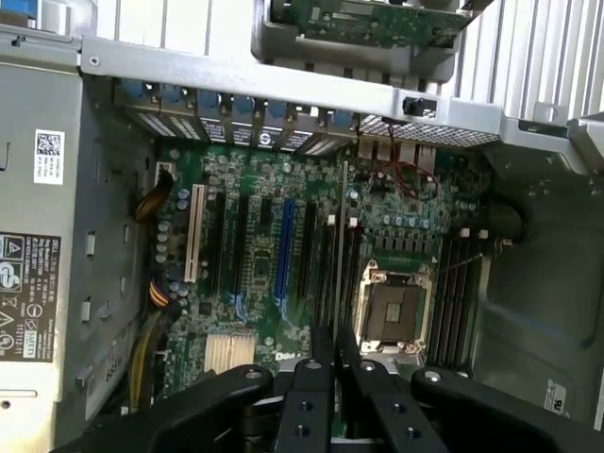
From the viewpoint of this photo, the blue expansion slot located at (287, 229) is 346 mm away.
